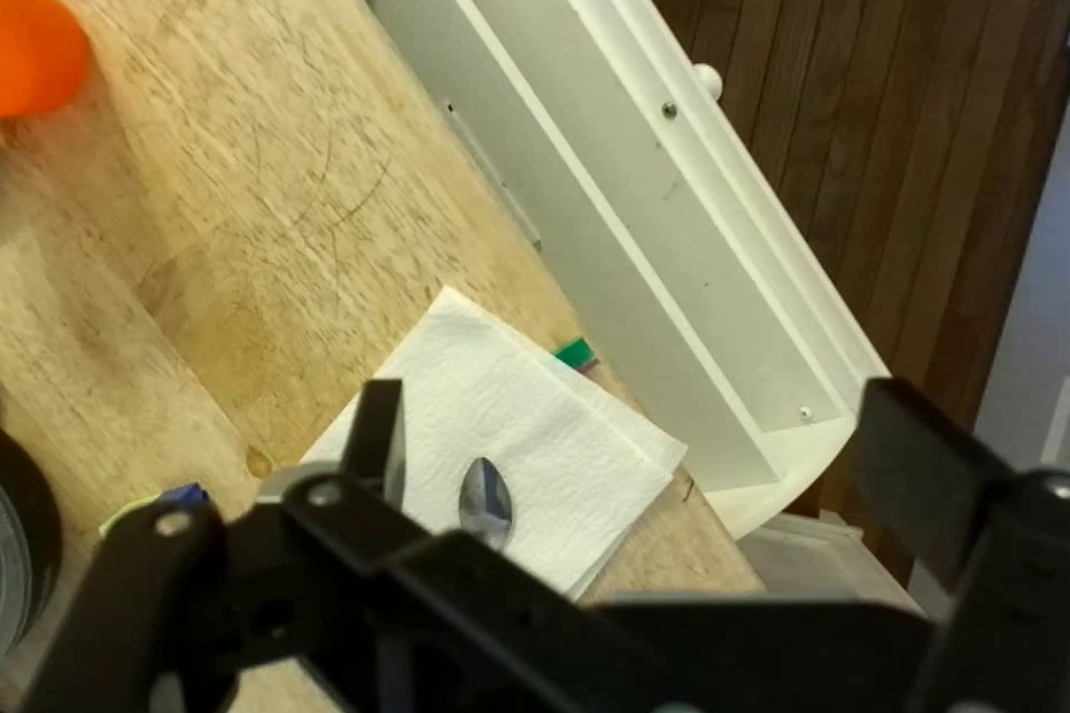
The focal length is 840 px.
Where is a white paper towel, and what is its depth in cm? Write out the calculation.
Pixel: (502, 407)
Opposite edges: (380, 368), (625, 533)
Span in the image = sqrt((625 - 380)^2 + (533 - 368)^2) = 295 px
True span ≈ 14.3 cm
Depth = focal length * true span / span in the image = 840 * 14.3 / 295 = 40.7 cm
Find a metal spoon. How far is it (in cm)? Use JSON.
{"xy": [482, 489], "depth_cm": 40.3}
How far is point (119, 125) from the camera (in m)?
0.404
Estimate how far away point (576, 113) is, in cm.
51.0
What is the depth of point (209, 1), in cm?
39.0
